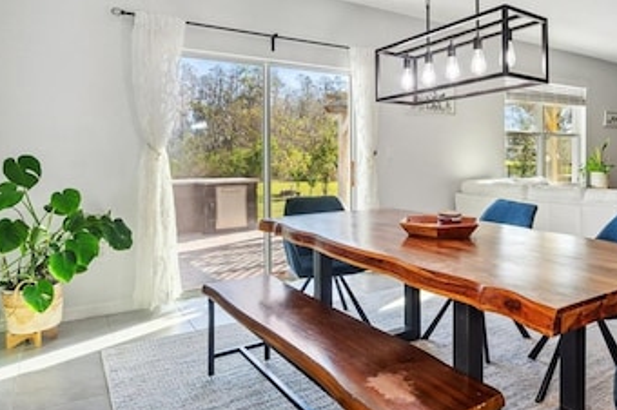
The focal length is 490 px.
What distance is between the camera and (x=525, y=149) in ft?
20.2

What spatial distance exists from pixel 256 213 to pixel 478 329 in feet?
9.77

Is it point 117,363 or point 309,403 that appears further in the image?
point 117,363

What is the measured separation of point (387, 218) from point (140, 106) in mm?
2052

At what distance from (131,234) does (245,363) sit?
1.36m

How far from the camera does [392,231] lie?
263 centimetres

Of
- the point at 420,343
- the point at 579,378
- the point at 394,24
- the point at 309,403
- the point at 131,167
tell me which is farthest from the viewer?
the point at 394,24

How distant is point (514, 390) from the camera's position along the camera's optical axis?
239 cm

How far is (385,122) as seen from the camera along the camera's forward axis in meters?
4.93

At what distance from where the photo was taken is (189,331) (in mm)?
3524

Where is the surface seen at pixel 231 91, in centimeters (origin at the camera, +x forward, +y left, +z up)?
(432, 63, 99)

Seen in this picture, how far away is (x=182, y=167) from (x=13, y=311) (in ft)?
4.76

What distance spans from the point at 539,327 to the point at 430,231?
3.51ft

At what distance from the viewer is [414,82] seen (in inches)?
110

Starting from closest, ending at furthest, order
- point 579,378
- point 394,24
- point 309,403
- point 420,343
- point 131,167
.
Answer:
point 579,378
point 309,403
point 420,343
point 131,167
point 394,24

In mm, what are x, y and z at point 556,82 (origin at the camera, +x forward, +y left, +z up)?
(6193, -3437, 1695)

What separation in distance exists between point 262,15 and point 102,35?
1.25 m

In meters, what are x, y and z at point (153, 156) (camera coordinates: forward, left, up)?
(3.92, 1.12, 0.38)

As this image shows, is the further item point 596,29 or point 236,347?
point 596,29

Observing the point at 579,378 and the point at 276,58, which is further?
the point at 276,58

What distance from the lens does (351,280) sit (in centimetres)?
452

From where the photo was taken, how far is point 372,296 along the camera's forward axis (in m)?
4.06

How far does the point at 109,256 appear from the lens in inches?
157
